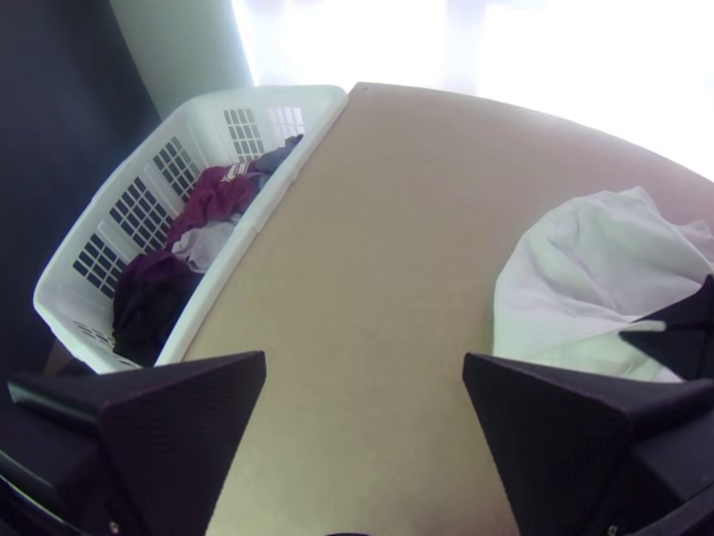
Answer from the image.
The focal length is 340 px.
Prompt: So is the point at column 263, row 95 further from the camera than 39 in, would you say?
Response: No

Prompt: What's the range from the camera to the point at column 565, row 231?
Response: 12.8 in

Prompt: Can you tell how far the point at column 565, row 187 is from the camera?
Response: 14.7 in

Prompt: Less than 20 in from the camera: is that where the point at column 453, row 423 is?
Response: Yes

Prompt: For the log: distance between the point at column 454, row 174 and the point at column 500, row 116?
Response: 6.9 in

